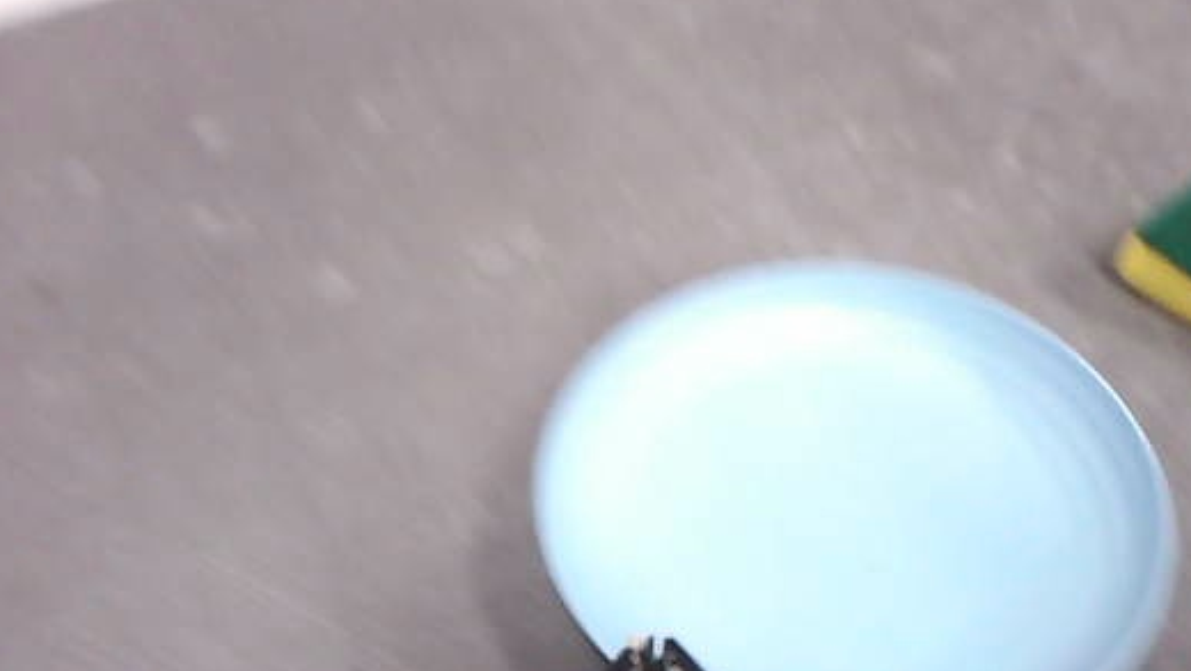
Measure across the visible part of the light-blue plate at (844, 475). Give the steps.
Real size ~ 21.3 cm
Edges: (584, 357), (1139, 665)
Size in pixels = sqrt((1139 - 584)**2 + (665 - 357)**2) = 635 px
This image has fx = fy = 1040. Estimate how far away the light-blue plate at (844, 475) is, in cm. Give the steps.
Distance from the camera = focal length * real size / size in pixels = 1040 * 21.3 / 635 = 34.9 cm
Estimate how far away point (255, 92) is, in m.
0.572
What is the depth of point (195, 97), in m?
0.572
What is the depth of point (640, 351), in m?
0.402
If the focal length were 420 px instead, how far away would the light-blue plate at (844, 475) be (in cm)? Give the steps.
Distance from the camera = focal length * real size / size in pixels = 420 * 21.3 / 635 = 14.1 cm
